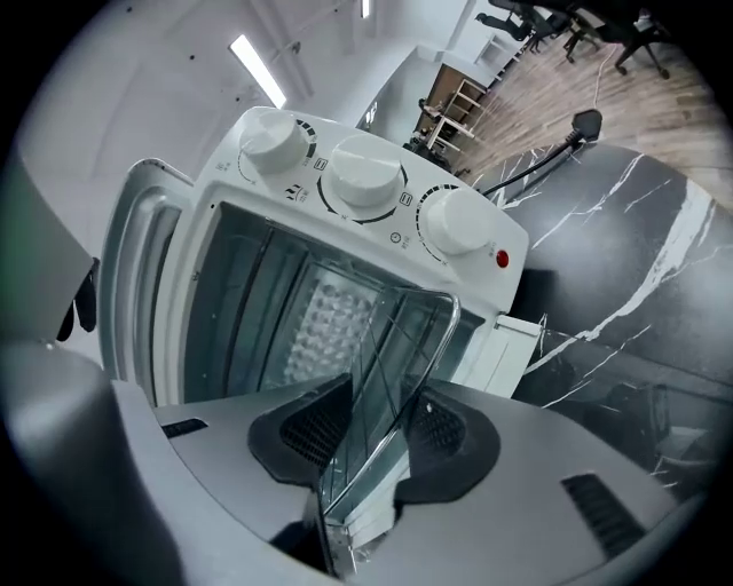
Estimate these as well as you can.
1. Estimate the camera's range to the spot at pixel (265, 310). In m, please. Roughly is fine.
0.25 m
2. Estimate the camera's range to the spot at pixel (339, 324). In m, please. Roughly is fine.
0.35 m
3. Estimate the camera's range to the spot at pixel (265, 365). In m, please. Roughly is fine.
0.29 m
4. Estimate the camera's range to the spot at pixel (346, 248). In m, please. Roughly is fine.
0.10 m
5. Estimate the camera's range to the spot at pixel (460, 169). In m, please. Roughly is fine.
2.44 m
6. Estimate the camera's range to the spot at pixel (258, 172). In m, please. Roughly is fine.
0.08 m
